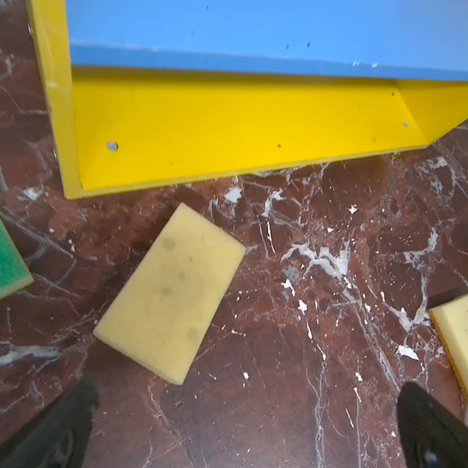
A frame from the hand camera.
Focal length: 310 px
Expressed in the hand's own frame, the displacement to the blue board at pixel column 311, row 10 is 5.5cm right, 11.6cm up and 21.5cm forward.
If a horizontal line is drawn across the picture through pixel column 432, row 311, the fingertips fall below it.
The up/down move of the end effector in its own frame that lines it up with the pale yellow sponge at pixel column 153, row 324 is 7.4cm down.
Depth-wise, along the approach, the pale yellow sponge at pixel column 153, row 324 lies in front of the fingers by 11.1cm.
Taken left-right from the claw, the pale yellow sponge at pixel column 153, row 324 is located 6.3cm left.
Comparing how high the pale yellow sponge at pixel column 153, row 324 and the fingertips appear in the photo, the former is higher.
